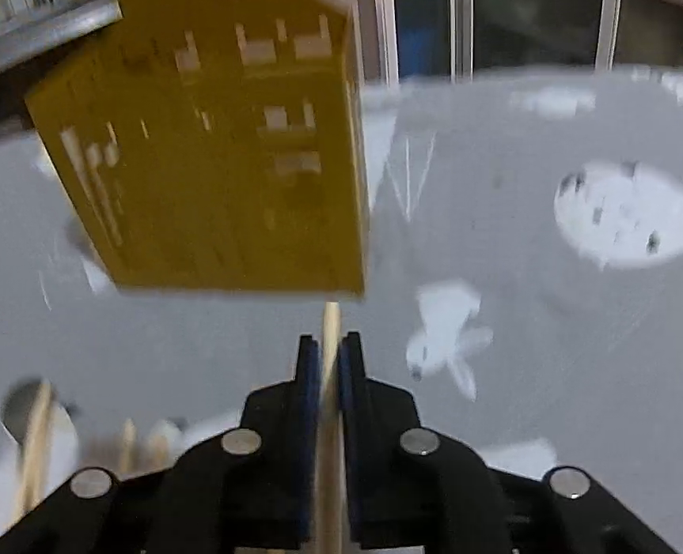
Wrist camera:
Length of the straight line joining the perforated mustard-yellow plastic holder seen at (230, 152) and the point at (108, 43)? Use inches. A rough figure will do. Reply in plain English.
The segment joining the perforated mustard-yellow plastic holder seen at (230, 152) and the point at (108, 43) has a length of 5 inches.

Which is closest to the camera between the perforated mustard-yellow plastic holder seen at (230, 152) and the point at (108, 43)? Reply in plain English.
Checking the perforated mustard-yellow plastic holder seen at (230, 152) against the point at (108, 43), the one with less depth is the perforated mustard-yellow plastic holder seen at (230, 152).

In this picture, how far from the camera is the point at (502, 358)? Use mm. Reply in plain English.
From the lens, the point at (502, 358) is about 222 millimetres away.

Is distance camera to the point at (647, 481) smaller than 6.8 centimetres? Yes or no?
No

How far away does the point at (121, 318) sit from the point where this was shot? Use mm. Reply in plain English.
The z-distance from the camera to the point at (121, 318) is 260 millimetres.

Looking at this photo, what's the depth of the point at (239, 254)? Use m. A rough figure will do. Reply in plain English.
Along the camera's viewing axis, the point at (239, 254) is 0.24 metres out.

